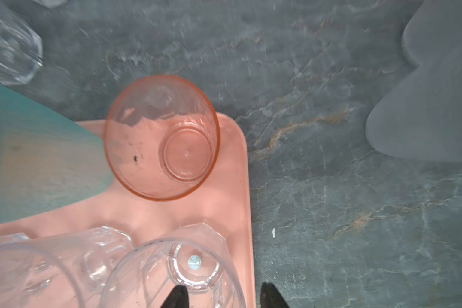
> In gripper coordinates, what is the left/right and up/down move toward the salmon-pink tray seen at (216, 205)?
0.4 centimetres to the left, 2.6 centimetres down
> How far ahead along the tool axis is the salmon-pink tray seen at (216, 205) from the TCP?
10.7 centimetres
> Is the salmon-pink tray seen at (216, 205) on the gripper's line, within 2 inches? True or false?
true
